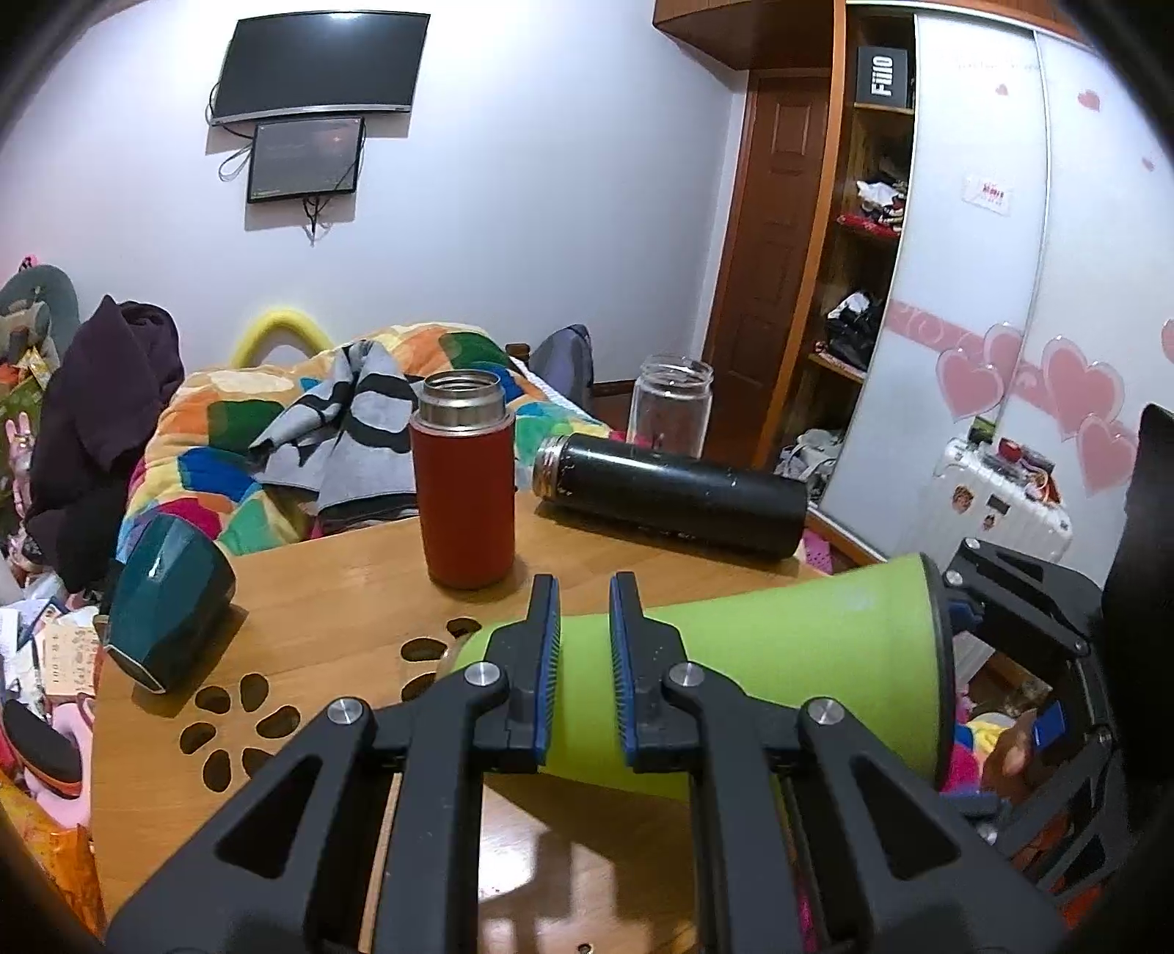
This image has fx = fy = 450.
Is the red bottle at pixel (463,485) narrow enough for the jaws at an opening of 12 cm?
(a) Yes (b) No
a
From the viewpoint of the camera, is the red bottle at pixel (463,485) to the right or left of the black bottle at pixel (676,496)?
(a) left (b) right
a
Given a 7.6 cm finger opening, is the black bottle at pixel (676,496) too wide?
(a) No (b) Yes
a
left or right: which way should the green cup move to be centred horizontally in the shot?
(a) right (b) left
b
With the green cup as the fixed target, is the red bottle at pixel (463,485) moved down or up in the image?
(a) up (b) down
b
